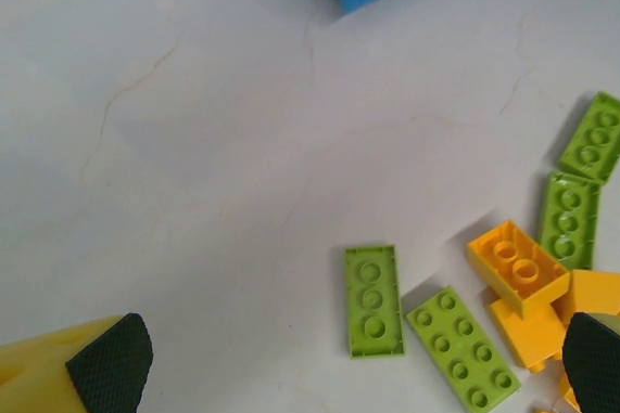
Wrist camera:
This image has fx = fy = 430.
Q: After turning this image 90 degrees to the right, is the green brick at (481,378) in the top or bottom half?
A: bottom
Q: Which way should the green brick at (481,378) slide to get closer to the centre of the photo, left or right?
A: left
